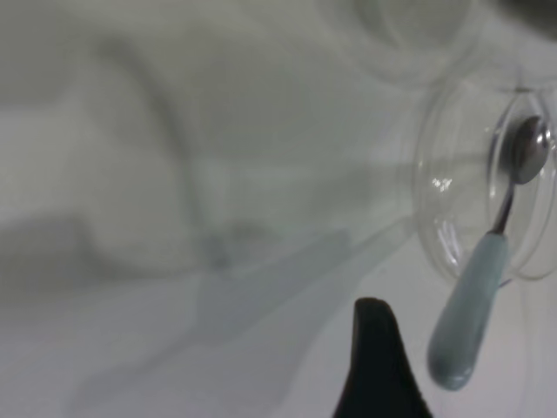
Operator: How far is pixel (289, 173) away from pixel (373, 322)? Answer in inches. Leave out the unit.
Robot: 2.3
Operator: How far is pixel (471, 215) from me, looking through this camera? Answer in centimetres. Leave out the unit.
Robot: 21.4
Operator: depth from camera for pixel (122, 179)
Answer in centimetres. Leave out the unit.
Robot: 12.4
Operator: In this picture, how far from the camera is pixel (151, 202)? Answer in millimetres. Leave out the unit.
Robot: 129
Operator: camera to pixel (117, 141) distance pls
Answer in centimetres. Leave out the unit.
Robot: 12.2
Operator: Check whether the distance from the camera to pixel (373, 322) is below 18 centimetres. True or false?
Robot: true
